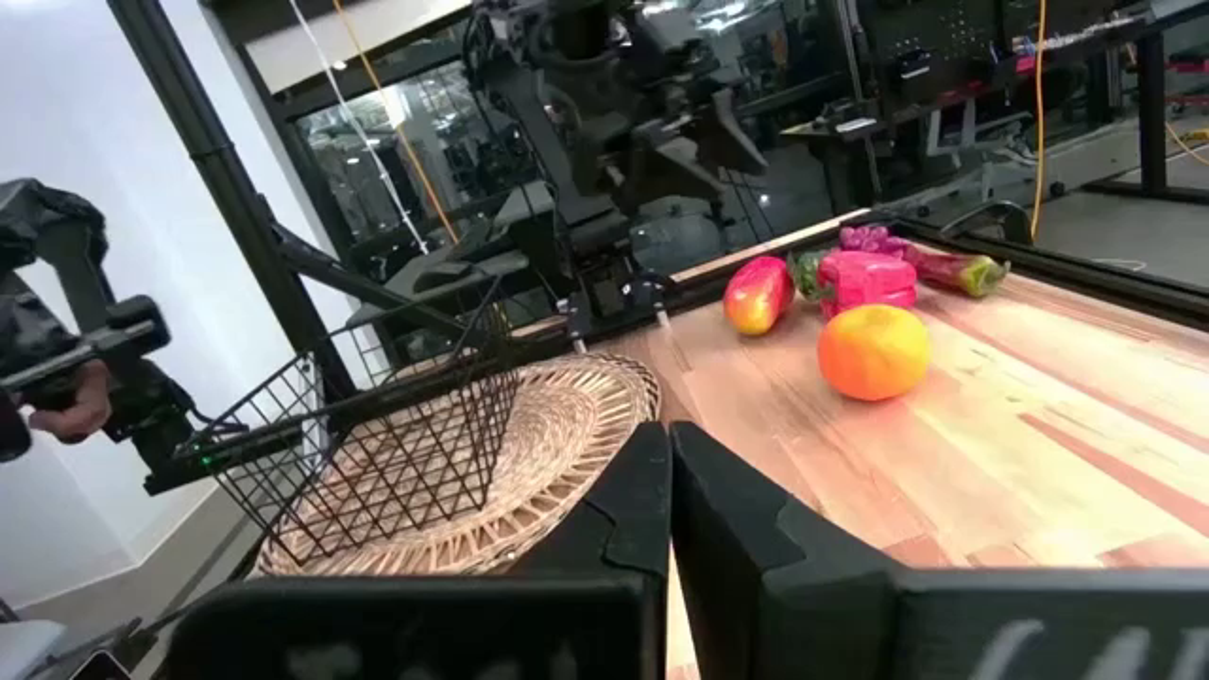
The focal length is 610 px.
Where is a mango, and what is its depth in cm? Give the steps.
Pixel: (758, 293)
Edges: (724, 296), (790, 296)
Span in pixels = 790 - 724 = 66 px
True span ≈ 6.7 cm
Distance from the camera = focal length · true span / span in pixels = 610 · 6.7 / 66 = 61.9 cm
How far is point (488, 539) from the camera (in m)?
0.430
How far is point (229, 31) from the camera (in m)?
3.238
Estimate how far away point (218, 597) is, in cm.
3.5
